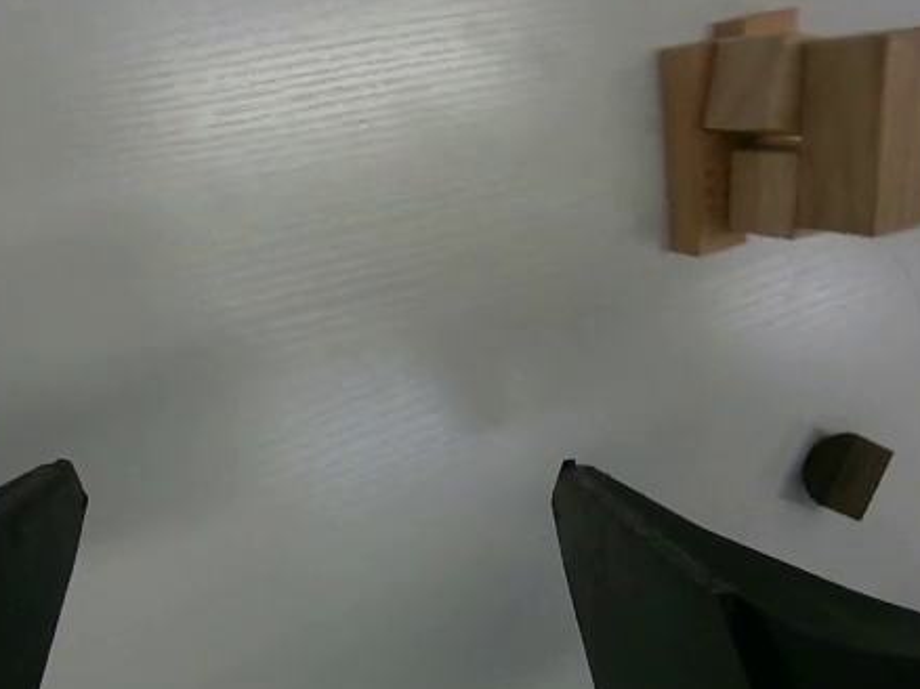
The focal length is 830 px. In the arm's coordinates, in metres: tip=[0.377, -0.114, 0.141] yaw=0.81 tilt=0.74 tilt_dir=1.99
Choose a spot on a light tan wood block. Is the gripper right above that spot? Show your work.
Light tan wood block: at (876, 118)
Going straight down, the gripper lands at: (200, 366)
Error right in the image: about 0.191 m
Error up in the image: about 0.075 m
Image right, in the arm's axes = (cos(yaw), sin(yaw)) = (cos(0.81), sin(0.81)) = (0.689, 0.724)
Image up, in the arm's axes = (-sin(yaw), cos(yaw)) = (-0.724, 0.689)
Move = error right * image right + error up * image up = 0.191 * (0.689, 0.724) + 0.075 * (-0.724, 0.689) = (0.077, 0.190) m
New position = tip + move = (0.377, -0.114) + (0.077, 0.190) = (0.454, 0.076) m
Distance to move = sqrt(0.077^2 + 0.190^2) = 0.205 m
Lined up (within 0.02 m)? 0.205 >= 0.02, so no
